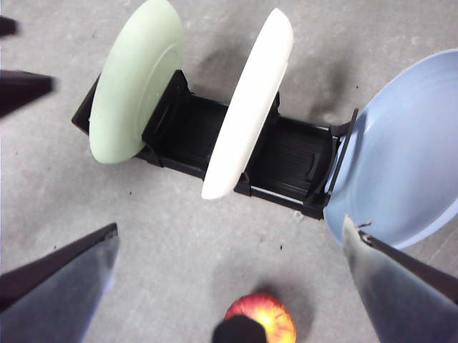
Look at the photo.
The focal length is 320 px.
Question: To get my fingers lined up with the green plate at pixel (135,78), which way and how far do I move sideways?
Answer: 0.094 meters left.

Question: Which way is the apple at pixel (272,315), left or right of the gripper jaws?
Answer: Right, that's it.

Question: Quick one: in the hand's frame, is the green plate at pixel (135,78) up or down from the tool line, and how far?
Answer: The green plate at pixel (135,78) is 0.042 meters up.

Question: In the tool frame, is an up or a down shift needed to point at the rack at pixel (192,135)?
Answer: To aim directly at the rack at pixel (192,135), the end effector must shift, in its own frame, down.

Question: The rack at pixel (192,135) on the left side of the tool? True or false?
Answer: True.

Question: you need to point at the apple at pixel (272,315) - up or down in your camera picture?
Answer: Go down to aim at the apple at pixel (272,315).

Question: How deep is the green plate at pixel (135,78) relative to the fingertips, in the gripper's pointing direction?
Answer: I'd say 0.205 meters.

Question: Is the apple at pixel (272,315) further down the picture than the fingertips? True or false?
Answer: True.

